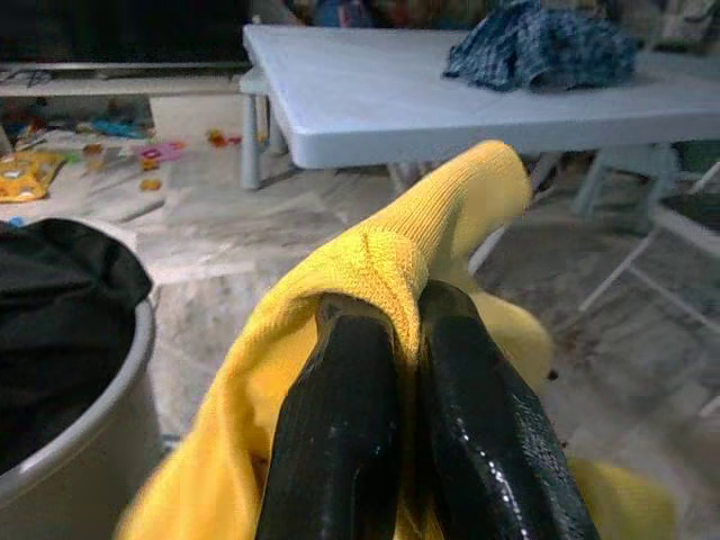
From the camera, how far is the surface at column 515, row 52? Approx. 68.6 cm
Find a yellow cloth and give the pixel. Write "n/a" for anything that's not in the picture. column 433, row 242
